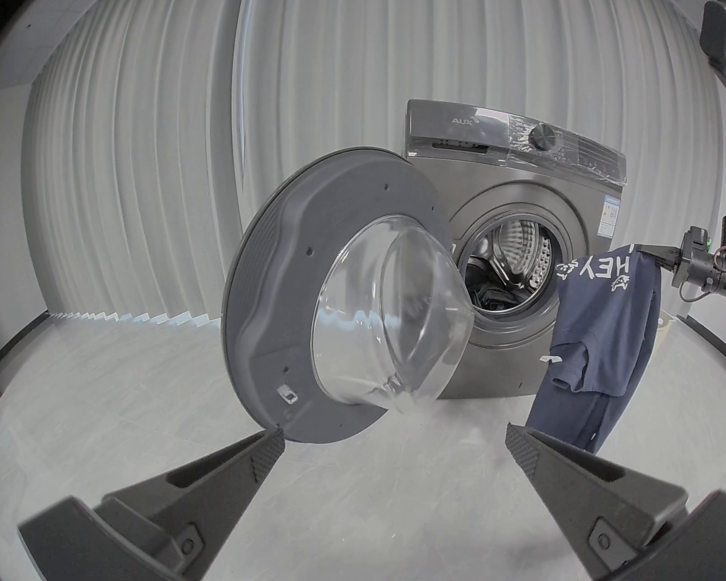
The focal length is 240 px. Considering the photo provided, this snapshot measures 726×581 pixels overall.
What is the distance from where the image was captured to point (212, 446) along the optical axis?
22.67 inches

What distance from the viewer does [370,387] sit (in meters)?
0.251

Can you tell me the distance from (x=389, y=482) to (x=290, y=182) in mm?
662

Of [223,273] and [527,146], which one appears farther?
[223,273]

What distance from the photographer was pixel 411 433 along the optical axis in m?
0.616

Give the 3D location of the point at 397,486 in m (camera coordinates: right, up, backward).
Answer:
(0.075, -0.493, -0.469)

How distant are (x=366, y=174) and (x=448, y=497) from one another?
0.689 meters

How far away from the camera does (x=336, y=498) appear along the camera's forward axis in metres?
0.451

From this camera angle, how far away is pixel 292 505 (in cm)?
43.1

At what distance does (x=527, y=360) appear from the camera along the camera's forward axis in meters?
0.607

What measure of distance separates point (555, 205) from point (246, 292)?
25.14 inches

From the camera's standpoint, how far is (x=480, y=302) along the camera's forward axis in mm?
697

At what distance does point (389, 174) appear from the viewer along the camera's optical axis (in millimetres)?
268

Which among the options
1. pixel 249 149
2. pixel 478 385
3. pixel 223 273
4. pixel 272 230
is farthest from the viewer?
pixel 223 273

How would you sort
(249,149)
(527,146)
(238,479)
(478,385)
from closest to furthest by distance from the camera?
(238,479), (527,146), (478,385), (249,149)

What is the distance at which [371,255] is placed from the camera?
25.9cm

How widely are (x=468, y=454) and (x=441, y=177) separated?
718 millimetres

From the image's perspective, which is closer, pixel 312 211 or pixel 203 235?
pixel 312 211

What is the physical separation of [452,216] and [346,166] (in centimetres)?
33.5

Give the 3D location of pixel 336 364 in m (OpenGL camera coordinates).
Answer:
(-0.031, -0.083, -0.258)

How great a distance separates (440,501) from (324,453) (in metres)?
0.339

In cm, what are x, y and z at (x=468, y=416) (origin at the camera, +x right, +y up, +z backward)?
(33.6, -40.7, -64.6)
